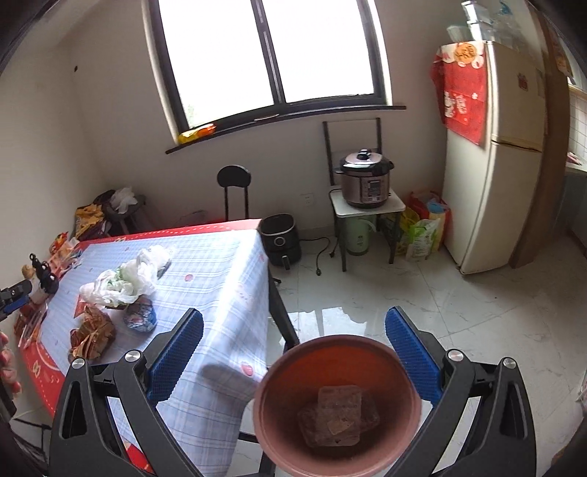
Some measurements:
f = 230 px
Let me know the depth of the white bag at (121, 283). 41.9 cm.
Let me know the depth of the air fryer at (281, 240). 142.1 cm.
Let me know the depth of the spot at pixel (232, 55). 103.5 cm.
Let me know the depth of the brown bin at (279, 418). 32.6 cm.
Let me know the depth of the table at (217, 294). 42.7 cm.
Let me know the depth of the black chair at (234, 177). 109.8 cm.
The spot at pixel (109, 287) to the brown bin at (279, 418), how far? 47.6 cm.
